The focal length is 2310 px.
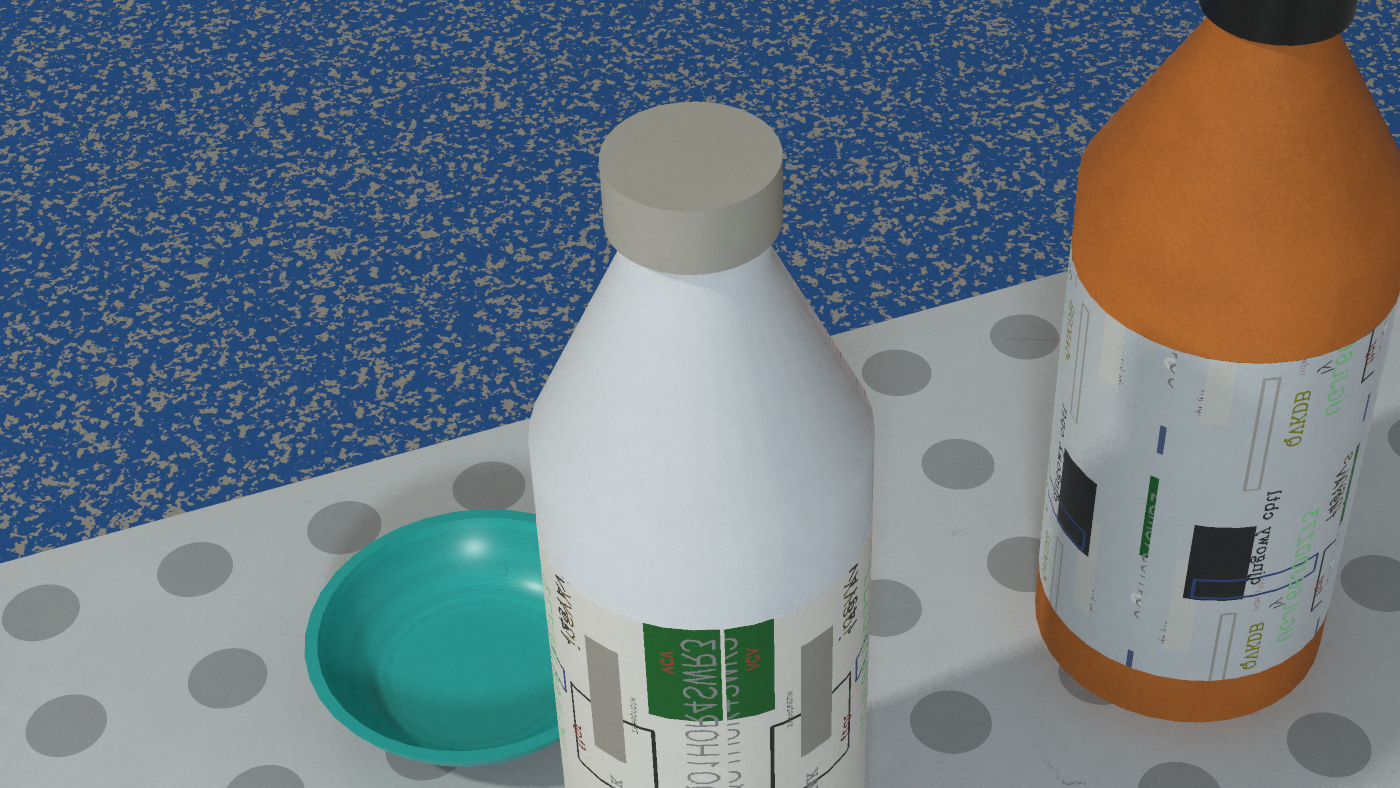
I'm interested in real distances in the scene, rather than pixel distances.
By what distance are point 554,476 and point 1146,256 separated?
134 millimetres

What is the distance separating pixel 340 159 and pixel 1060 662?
5.563ft

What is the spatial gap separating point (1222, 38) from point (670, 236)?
0.452 ft

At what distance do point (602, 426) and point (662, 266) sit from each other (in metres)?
0.035

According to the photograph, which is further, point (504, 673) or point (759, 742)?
point (504, 673)

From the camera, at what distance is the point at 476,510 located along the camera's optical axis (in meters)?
0.574

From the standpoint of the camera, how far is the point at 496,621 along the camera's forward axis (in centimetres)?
56.7

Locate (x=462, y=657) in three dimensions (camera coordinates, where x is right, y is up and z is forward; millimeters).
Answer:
(-57, -64, 558)

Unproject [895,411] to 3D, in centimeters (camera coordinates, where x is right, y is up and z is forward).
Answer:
(5.3, -0.5, 62.4)

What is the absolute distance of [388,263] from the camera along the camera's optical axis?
6.744ft

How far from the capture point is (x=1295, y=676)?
1.789 feet

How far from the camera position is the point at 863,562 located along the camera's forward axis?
42.6 centimetres

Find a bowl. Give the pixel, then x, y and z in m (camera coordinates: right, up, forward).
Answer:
[440,641], at (-0.063, -0.060, 0.562)

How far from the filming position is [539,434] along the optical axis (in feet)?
1.350

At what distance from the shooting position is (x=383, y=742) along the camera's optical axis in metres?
0.520

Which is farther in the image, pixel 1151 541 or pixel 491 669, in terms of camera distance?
pixel 491 669

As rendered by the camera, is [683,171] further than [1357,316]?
No

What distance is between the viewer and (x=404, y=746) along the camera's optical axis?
51.9 cm
